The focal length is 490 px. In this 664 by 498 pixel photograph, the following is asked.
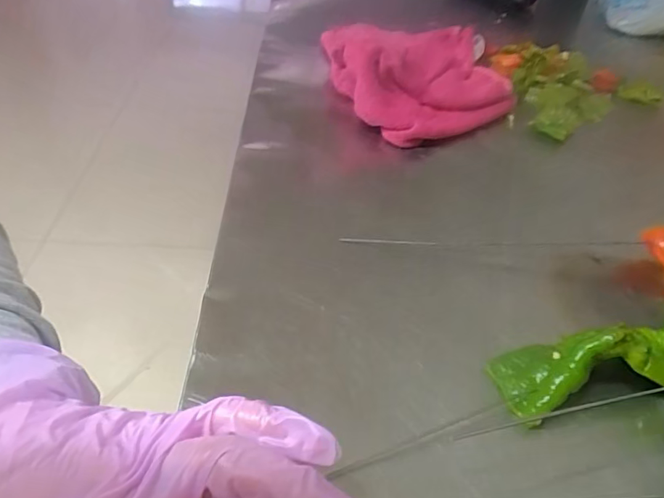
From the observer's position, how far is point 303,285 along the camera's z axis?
26.7 centimetres

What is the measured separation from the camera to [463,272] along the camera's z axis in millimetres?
294

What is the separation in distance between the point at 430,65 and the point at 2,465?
41.4 cm

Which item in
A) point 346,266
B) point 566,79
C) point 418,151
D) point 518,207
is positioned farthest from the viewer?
point 566,79

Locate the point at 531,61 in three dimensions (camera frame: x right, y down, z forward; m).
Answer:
(0.174, -0.164, 0.436)

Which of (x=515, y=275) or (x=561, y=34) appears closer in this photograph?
(x=515, y=275)

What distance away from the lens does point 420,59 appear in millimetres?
432

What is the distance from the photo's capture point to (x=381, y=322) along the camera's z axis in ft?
0.850

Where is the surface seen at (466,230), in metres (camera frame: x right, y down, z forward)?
(0.084, -0.012, 0.310)

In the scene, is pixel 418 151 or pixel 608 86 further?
pixel 608 86

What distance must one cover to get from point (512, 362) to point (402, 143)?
0.189m

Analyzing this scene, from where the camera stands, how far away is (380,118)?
0.373 metres

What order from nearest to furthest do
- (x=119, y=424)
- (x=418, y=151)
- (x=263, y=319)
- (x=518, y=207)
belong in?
(x=119, y=424)
(x=263, y=319)
(x=518, y=207)
(x=418, y=151)

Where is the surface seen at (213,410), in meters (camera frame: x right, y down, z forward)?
(-0.041, 0.055, 0.165)

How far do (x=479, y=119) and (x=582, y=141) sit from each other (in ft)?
0.263

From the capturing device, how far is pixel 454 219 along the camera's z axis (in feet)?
1.032

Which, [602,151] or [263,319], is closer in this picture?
[263,319]

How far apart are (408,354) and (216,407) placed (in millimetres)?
112

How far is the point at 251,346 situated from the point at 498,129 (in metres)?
0.275

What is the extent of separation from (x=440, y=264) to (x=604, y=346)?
9.9cm

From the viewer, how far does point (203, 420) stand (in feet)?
0.538

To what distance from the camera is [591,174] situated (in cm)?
36.7

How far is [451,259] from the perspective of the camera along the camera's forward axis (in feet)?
0.981
